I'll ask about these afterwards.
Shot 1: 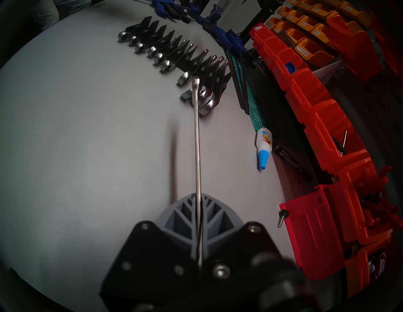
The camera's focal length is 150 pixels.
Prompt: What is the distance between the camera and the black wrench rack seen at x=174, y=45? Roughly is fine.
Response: Roughly 0.28 m.

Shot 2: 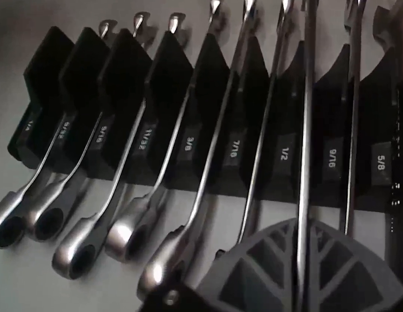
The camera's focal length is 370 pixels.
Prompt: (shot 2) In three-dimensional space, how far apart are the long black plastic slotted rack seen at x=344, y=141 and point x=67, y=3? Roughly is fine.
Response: Roughly 0.20 m.

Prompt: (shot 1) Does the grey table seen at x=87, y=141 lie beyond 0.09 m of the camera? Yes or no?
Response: Yes.

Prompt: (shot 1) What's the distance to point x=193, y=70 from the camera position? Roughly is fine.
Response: Roughly 0.29 m.

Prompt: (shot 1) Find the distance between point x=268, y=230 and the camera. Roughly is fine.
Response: Roughly 0.21 m.

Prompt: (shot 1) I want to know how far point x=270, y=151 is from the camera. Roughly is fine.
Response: Roughly 0.28 m.

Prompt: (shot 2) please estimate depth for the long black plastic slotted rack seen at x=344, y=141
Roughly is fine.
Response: Roughly 0.13 m.

